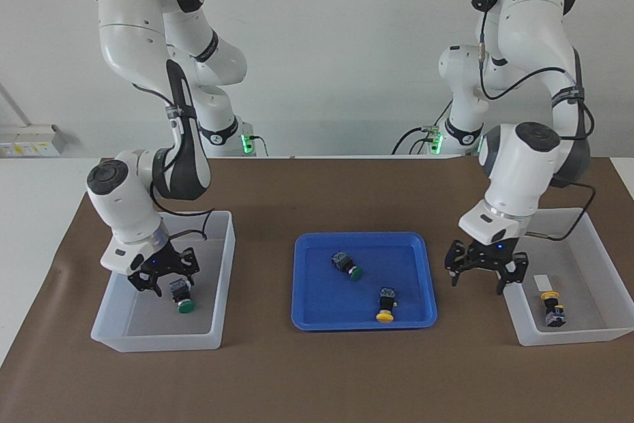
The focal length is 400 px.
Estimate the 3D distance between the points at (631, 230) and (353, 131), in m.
1.243
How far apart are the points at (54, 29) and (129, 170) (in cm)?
127.9
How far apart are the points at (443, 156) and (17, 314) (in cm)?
127.6
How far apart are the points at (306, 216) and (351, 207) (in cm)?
13.2
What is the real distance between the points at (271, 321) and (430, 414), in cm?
39.6
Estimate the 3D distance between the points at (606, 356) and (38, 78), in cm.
221.5
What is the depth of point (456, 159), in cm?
138.3
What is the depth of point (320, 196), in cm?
115.3
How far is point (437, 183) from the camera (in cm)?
120.0
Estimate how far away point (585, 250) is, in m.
1.008
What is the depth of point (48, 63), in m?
1.610
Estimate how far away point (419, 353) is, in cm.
88.8
